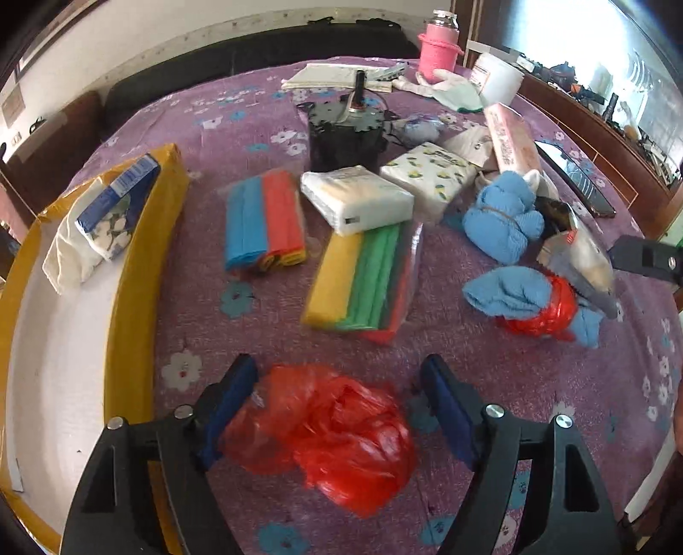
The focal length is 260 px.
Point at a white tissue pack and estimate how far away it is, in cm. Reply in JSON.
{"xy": [354, 199], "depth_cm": 13.2}
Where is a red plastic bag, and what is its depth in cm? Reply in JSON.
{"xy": [316, 419], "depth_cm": 9.4}
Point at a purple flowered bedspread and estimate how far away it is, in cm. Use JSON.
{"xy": [235, 128], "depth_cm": 25.1}
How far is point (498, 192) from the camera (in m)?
0.14
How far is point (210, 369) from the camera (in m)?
0.12
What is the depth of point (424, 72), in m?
0.41
